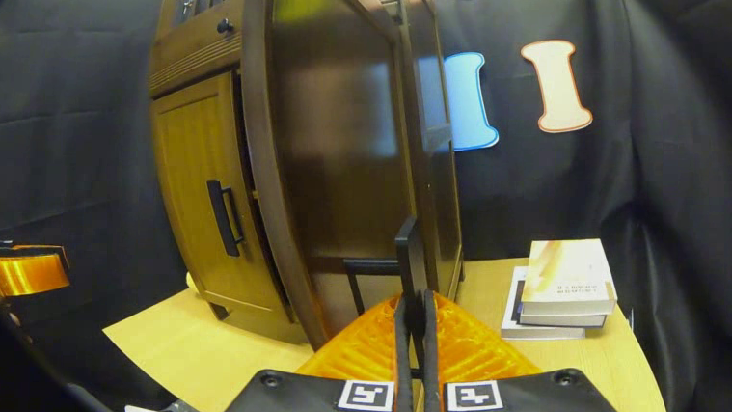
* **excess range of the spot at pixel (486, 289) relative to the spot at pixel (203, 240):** 127 millimeters
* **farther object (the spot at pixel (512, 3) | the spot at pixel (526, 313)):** the spot at pixel (512, 3)
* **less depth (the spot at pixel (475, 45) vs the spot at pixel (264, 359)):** the spot at pixel (264, 359)
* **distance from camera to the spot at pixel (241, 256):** 530 millimeters
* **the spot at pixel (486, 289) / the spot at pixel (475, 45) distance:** 774 millimeters
